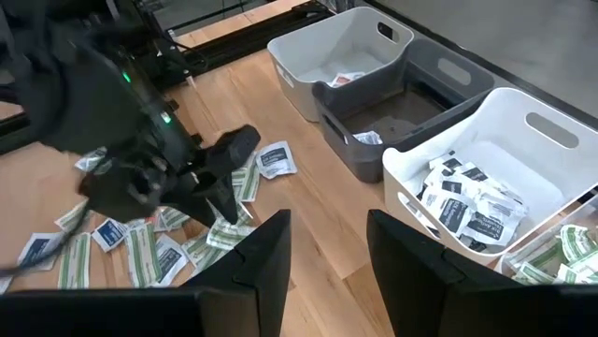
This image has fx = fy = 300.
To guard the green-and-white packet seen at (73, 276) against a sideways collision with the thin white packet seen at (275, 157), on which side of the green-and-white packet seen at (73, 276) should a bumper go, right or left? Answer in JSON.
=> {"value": "right"}
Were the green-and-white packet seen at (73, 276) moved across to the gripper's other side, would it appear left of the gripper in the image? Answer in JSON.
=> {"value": "no"}
